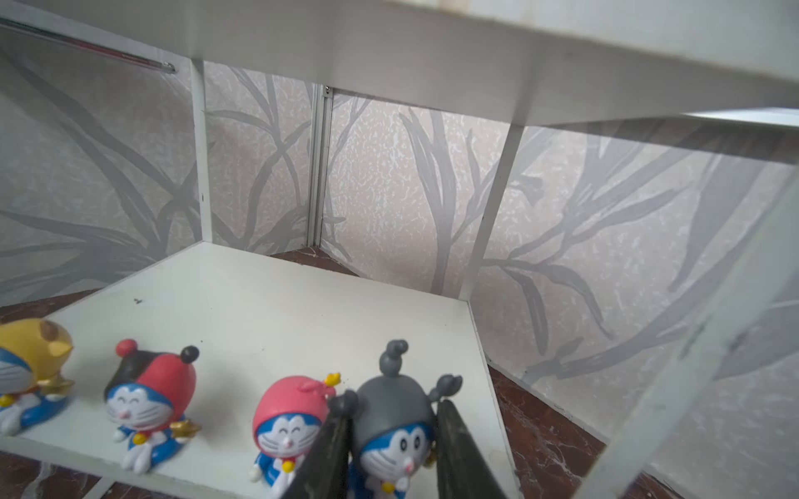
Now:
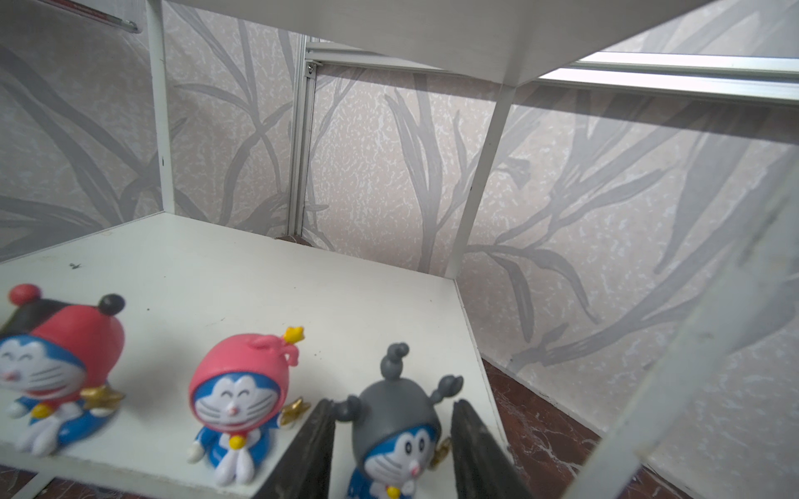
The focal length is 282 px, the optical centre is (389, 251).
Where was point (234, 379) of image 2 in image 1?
[288, 419]
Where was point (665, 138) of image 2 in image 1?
[677, 159]
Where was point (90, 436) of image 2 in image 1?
[173, 457]
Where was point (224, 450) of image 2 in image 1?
[277, 472]
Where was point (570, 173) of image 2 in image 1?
[582, 191]
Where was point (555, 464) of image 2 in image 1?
[569, 478]
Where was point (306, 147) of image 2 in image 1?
[324, 162]
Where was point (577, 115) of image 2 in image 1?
[588, 135]
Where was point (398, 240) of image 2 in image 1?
[413, 253]
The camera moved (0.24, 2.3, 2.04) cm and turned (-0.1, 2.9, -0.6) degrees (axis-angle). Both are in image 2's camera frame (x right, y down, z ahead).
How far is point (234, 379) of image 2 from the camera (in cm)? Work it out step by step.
Match in image 1: (288, 419)
Lens distortion: small, but non-square pixels can throw off triangulation
Depth by eye: about 8.4 cm
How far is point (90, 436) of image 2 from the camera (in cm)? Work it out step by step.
Match in image 1: (173, 457)
Lens distortion: small, but non-square pixels can throw off triangulation
Depth by eye: about 9.8 cm
